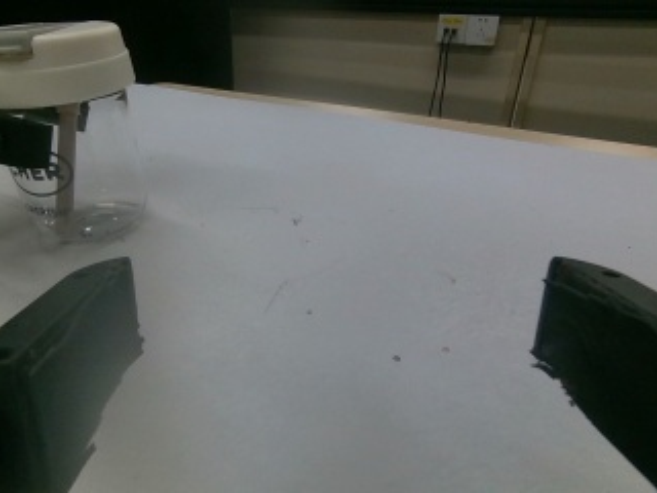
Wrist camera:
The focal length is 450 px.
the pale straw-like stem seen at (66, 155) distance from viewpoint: 227 millimeters
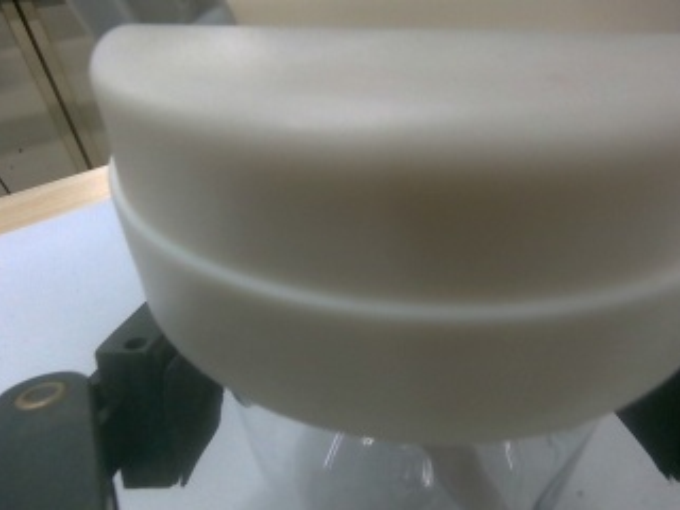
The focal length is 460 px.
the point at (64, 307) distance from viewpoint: 198 millimeters
